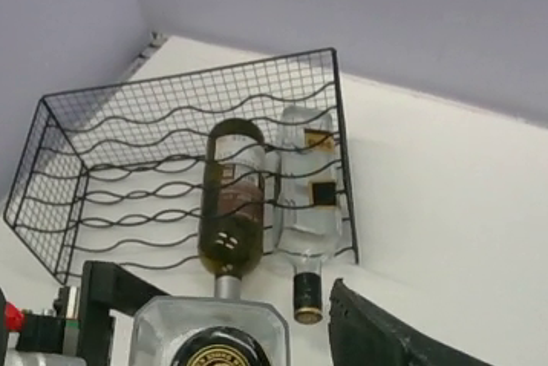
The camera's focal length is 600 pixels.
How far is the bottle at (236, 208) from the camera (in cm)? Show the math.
Physical size ≈ 7.1 cm
Edge pixels: (200, 207), (261, 209)
Size in pixels = √((261 - 200)² + (209 - 207)²) = 61 px
Distance from the camera = focal length × physical size / size in pixels = 600 × 7.1 / 61 = 69.8 cm
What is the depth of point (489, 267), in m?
0.634
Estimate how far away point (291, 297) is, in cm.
67.1
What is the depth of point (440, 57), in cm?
74.8
